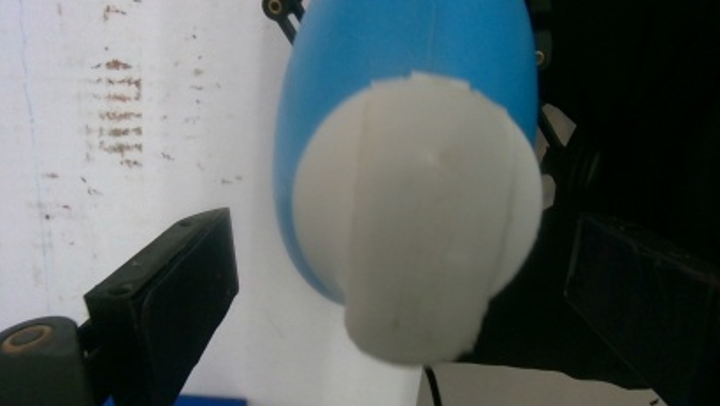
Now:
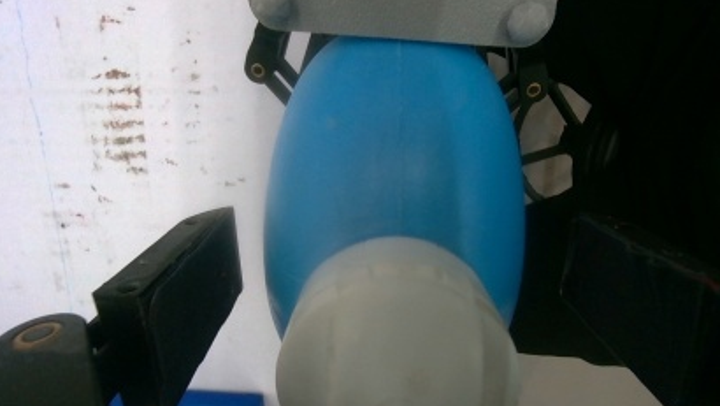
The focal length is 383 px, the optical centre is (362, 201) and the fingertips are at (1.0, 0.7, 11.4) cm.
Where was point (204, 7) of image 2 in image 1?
[212, 4]
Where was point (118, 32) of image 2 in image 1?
[122, 23]
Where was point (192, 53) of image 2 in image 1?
[197, 49]
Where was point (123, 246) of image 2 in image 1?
[111, 241]
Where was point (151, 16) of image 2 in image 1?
[158, 9]
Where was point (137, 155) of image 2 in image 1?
[133, 148]
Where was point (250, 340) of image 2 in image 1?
[233, 343]
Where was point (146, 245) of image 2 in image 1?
[138, 243]
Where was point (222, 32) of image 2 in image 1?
[229, 30]
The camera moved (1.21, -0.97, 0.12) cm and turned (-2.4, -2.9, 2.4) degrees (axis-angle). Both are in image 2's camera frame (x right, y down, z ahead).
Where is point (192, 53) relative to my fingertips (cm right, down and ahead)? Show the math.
Same point in image 1: (197, 49)
Lens distortion: small, but the point shifts too little to triangulate reliably
Depth by eye ≈ 26.2 cm
Right of the camera = (x - centre x) × depth / focal length = (192 - 362) × 26.2 / 383 = -11.6 cm
Down from the camera = (y - centre y) × depth / focal length = (53 - 201) × 26.2 / 383 = -10.1 cm
Offset = (right, down, depth) - fingertips = (-11.6, -10.1, 26.2) - (1.0, 0.7, 11.4) = (-12.6, -10.8, 14.8) cm
Is that point where the fingertips would close? no
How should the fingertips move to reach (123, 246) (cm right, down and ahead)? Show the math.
Same point in image 1: (111, 241)
Lens distortion: small
With the camera's turn undone = (111, 241) rotated by (2.4, 2.9, -2.4) degrees = (140, 234)
Shift in x = 140 - 123 = 17 px
Pixels from centre = 140 - 362 = -222 px
Depth = (focal length × move right - pixels from centre × move ahead) / shift = (383 × 1.21 - (-222) × 0.12) / 17 = (463.43 - (-26.64)) / 17 = 490.07 / 17 = 28.8 cm
Right of the camera = (x - centre x) × depth / focal length = (123 - 362) × 28.8 / 383 = -18.0 cm
Down from the camera = (y - centre y) × depth / focal length = (246 - 201) × 28.8 / 383 = 3.4 cm
Offset = (right, down, depth) - fingertips = (-18.0, 3.4, 28.8) - (1.0, 0.7, 11.4) = (-19.0, 2.7, 17.4) cm
Is that point where the fingertips would close? no
